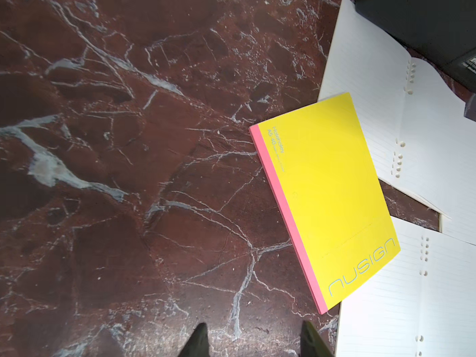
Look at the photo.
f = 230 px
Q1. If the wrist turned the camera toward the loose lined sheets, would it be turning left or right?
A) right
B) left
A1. A) right

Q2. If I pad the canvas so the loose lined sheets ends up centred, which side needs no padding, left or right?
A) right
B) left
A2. B) left

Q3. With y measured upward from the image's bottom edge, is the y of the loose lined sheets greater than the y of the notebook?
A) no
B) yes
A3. A) no

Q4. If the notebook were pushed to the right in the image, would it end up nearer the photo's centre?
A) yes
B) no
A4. B) no

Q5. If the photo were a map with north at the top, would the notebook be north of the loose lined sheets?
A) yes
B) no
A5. A) yes

